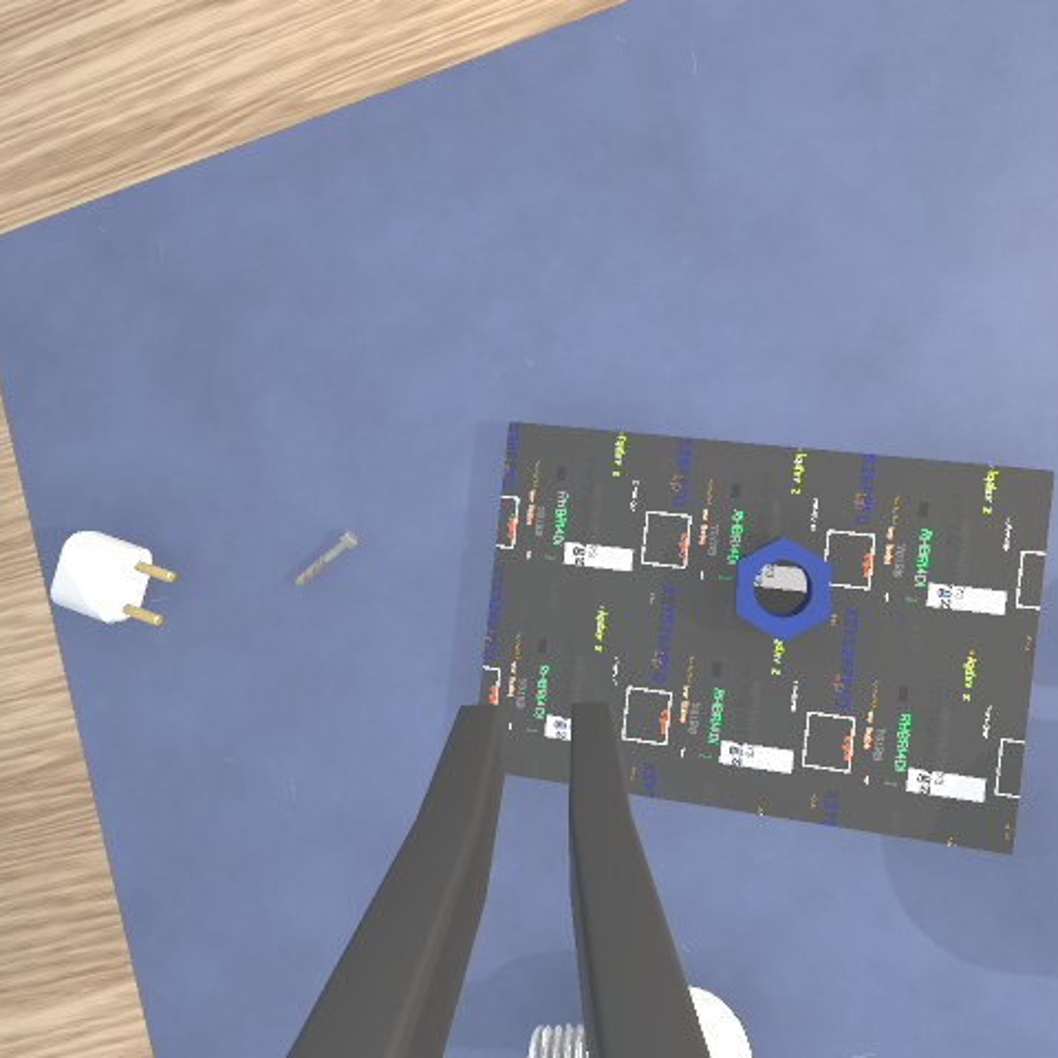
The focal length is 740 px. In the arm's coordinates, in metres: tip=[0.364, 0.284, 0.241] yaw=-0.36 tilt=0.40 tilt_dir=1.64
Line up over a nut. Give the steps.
Nut: at (814, 591)
Spot straight below the gripper: (626, 641)
Gap right in the picture ≈ 0.067 m
Gap up in the picture ≈ 0.020 m
Picture right, in the arm's axes = (cos(yaw), sin(yaw)) = (cos(-0.36), sin(-0.36)) = (0.936, -0.352)
Picture up, in the arm's axes = (-sin(yaw), cos(yaw)) = (0.352, 0.936)
Move = gap right × picture right + gap up × picture up = 0.067 × (0.936, -0.352) + 0.020 × (0.352, 0.936) = (0.070, -0.005) m
Target = tip + move = (0.364, 0.284) + (0.070, -0.005) = (0.434, 0.279) m
Distance to move = √(0.070² + (-0.005)²) = 0.070 m
Lined up to begin with (within 0.02 m)? 0.070 ≥ 0.02, so no
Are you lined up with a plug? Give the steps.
Plug: at (104, 578)
Spot straight below the gripper: (626, 641)
Gap right in the picture ≈ -0.214 m
Gap up in the picture ≈ 0.026 m
Picture right, in the arm's axes = (cos(yaw), sin(yaw)) = (cos(-0.36), sin(-0.36)) = (0.936, -0.352)
Picture up, in the arm's axes = (-sin(yaw), cos(yaw)) = (0.352, 0.936)
Move = gap right × picture right + gap up × picture up = -0.214 × (0.936, -0.352) + 0.026 × (0.352, 0.936) = (-0.191, 0.100) m
Target = tip + move = (0.364, 0.284) + (-0.191, 0.100) = (0.173, 0.384) m
Distance to move = √((-0.191)² + 0.100²) = 0.216 m
Lined up (within 0.02 m)? 0.216 ≥ 0.02, so no
